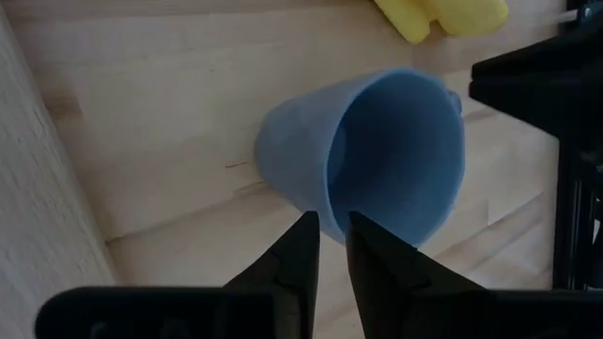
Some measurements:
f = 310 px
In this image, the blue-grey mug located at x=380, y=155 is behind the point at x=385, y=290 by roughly thirteen centimetres.
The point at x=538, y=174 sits forty-one centimetres from the camera.
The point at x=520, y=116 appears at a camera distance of nineteen centimetres.
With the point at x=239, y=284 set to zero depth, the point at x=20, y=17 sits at nine centimetres.
